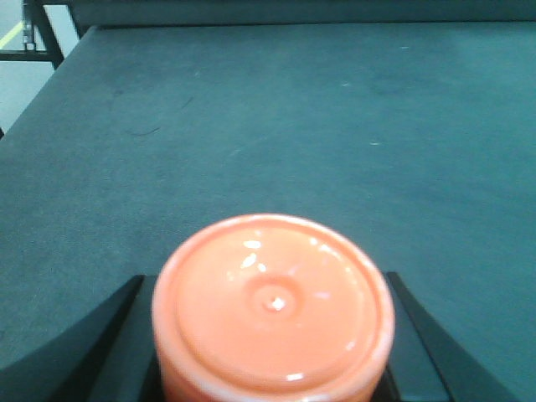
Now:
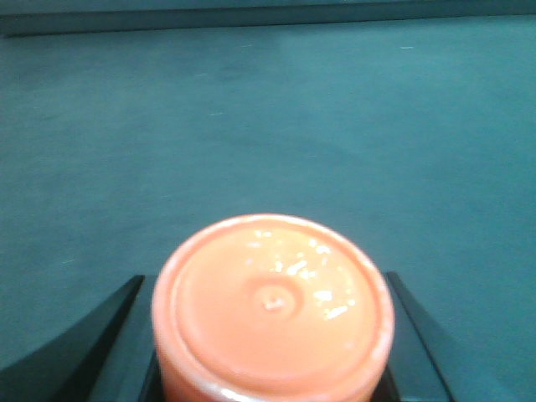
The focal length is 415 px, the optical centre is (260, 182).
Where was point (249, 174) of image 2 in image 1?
[442, 256]
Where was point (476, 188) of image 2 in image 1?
out of view
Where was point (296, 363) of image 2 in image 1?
moved
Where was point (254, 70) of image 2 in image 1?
[420, 82]
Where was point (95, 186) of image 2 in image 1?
hidden
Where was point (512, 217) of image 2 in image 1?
out of view
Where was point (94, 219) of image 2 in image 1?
hidden
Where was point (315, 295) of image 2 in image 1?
moved
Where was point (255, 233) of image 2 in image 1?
moved
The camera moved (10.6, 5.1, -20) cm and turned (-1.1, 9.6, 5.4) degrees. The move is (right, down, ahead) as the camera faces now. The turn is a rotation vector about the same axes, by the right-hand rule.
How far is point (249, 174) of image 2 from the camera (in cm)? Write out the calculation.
In image 1: (442, 256)
Lens distortion: small
With the camera's turn undone = (442, 256) rotated by (1.1, -9.6, -5.4) degrees = (369, 231)
Shift in x = 369 - 249 = 120 px
Pixels from centre = 369 - 260 = 109 px
Depth = (focal length × move right - pixels from centre × move ahead) / shift = (415 × 10.6 - 109 × (-20)) / 120 = (4399 - (-2180)) / 120 = 6579 / 120 = 54.8 cm
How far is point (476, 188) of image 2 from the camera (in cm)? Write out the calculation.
In image 1: out of view, so can't triangulate
Estimated depth ≈ 54.3 cm
